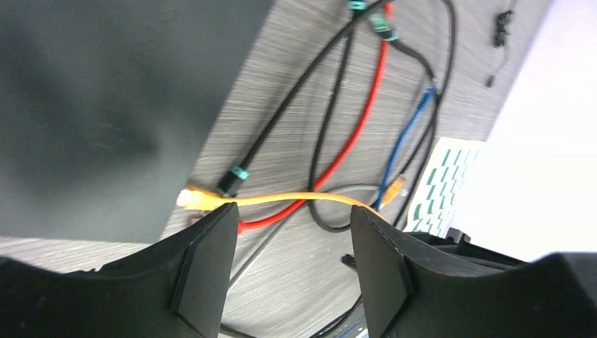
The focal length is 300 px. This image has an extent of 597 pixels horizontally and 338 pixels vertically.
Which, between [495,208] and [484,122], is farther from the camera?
[495,208]

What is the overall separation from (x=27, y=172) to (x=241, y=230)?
150mm

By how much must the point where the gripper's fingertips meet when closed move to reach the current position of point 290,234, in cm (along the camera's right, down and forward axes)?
(-0.5, 4.9, 16.9)

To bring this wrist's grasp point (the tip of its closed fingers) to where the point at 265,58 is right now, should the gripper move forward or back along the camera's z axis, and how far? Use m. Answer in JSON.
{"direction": "forward", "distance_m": 0.059}

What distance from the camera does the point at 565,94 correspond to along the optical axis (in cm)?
69.2

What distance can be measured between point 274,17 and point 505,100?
2.498 ft

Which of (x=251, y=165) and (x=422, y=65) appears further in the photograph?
(x=422, y=65)

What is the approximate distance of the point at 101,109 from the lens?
5.09 inches

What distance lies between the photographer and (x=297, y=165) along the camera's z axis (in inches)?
11.01

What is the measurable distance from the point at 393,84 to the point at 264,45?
189 mm

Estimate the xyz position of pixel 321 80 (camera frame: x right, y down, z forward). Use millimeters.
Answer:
(19, -75, 256)

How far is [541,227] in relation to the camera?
74.6 centimetres

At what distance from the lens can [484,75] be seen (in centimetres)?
55.1

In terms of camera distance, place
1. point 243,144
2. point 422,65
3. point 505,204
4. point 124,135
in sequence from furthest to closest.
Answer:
point 505,204, point 422,65, point 243,144, point 124,135

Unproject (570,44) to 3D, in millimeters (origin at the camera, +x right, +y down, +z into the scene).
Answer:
(616, -284, 682)

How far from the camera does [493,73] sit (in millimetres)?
587

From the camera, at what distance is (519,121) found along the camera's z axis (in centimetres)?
75.3

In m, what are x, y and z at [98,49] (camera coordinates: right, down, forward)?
(-0.080, -0.048, 0.120)

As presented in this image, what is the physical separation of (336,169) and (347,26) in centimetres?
14.4

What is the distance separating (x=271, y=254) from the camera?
0.309 metres

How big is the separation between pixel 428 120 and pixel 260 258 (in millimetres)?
321

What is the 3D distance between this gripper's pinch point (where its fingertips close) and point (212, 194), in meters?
0.077

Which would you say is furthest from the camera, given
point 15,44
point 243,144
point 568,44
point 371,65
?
point 568,44

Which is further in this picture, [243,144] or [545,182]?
[545,182]

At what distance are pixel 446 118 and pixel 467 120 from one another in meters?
0.125

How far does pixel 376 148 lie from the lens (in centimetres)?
37.5

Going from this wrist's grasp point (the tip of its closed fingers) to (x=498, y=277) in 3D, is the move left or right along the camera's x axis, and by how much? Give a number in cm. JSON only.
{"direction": "right", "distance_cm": 3.2}
